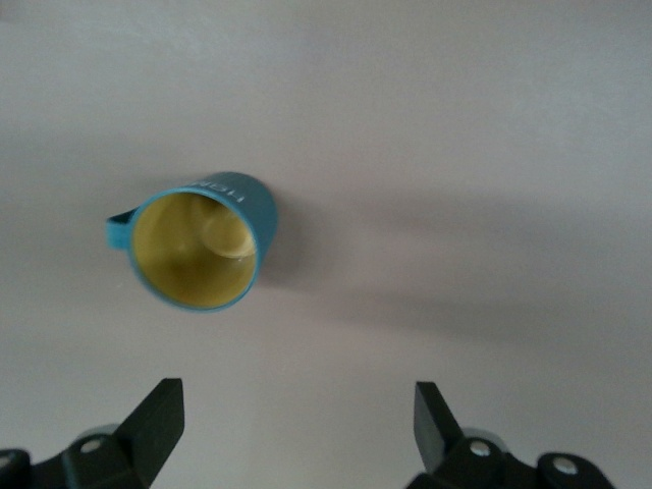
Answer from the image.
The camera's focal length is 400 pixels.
(1) how do i move the hand so it points straight at the cup, left/right and up/down
Answer in a sentence.
Solution: For the TCP to aim directly at the cup, the required in-plane correction is 0.096 meters left and 0.040 meters up.
(2) Project the fingertip-to-cup vector onto the approach axis: how long is it? Answer in a sentence.
Solution: To be level with the cup, the gripper must still advance 0.175 meters.
